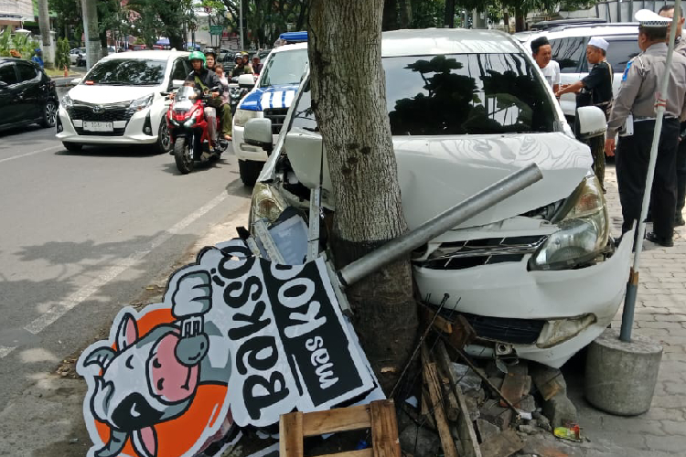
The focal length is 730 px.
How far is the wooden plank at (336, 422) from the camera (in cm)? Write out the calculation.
Edge pixels: (301, 426), (370, 416)
Actual span ≈ 29.6 cm
Span in pixels = sqrt((370 - 301)^2 + (426 - 416)^2) = 70 px
Distance = focal length * actual span / span in pixels = 730 * 29.6 / 70 = 308.7 cm
